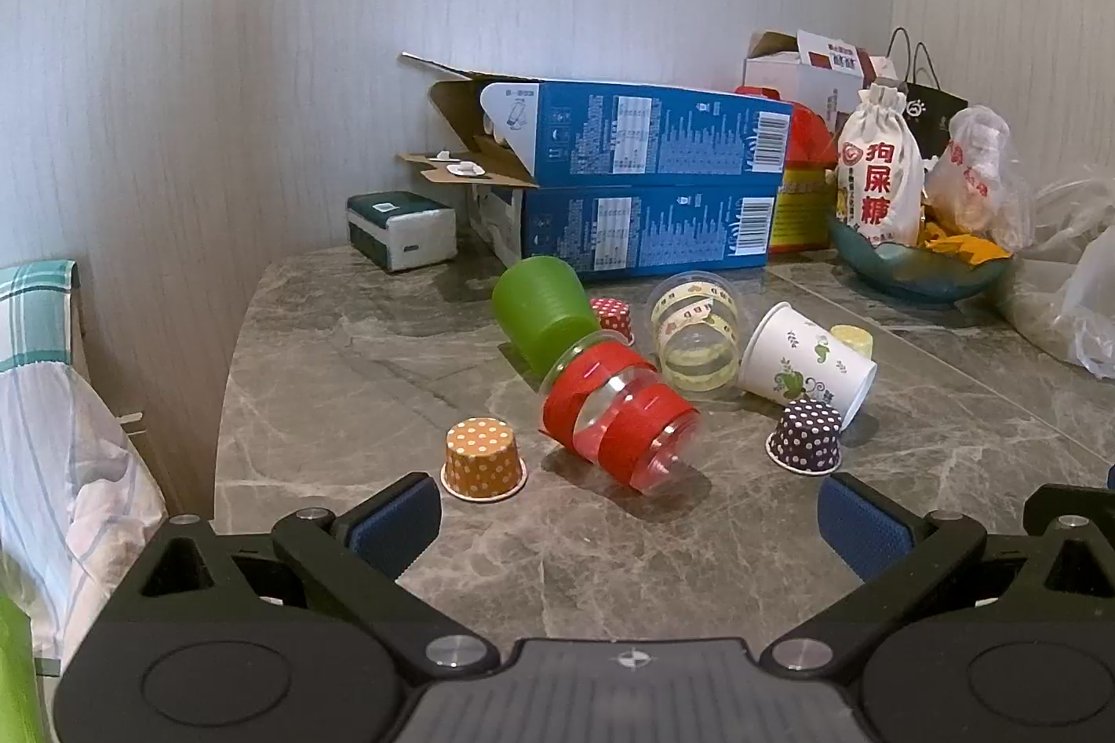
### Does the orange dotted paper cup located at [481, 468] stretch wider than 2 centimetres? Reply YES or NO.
YES

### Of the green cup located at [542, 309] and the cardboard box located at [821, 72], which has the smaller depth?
the green cup

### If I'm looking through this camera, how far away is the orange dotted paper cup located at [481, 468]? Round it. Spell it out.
thirty centimetres

